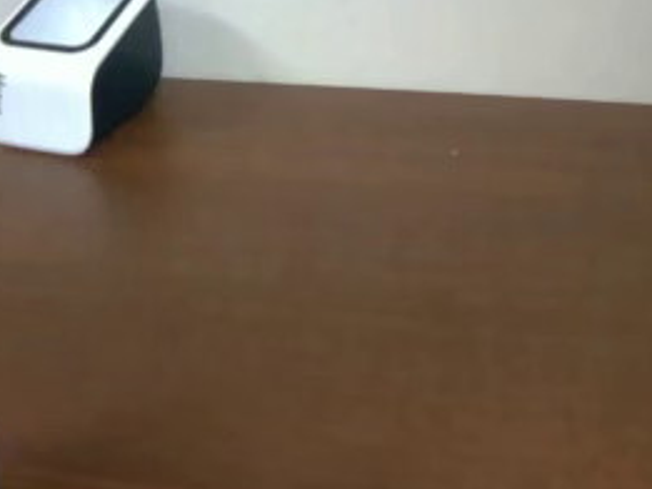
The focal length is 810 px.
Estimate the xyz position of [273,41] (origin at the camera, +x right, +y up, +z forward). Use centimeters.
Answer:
(-4.0, 15.7, 61.7)

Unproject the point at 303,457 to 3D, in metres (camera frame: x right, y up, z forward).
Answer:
(-0.008, -0.082, 0.322)

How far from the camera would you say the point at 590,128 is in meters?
0.559

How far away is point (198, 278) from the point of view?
423 millimetres

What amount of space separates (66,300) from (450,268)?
0.194 meters

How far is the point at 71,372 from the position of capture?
1.203 ft

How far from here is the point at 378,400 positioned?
346mm

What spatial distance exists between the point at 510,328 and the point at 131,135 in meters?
0.307

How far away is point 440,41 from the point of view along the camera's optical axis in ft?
1.950

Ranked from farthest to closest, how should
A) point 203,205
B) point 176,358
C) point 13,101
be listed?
point 13,101 → point 203,205 → point 176,358

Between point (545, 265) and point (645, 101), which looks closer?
point (545, 265)

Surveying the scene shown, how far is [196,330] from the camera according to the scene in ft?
1.269

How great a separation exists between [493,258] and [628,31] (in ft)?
0.813

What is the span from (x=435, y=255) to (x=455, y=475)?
146 millimetres

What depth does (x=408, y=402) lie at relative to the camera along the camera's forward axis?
344mm

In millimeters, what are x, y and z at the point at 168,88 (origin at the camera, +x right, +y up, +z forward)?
(-121, 121, 628)

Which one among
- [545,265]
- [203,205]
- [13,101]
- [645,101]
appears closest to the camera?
[545,265]

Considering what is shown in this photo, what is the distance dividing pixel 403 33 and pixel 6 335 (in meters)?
0.354

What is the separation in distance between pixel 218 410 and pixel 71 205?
19.6 centimetres

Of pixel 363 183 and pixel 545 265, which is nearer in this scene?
pixel 545 265

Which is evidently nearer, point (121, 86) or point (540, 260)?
point (540, 260)

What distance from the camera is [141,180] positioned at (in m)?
0.508

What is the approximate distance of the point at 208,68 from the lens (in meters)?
0.639
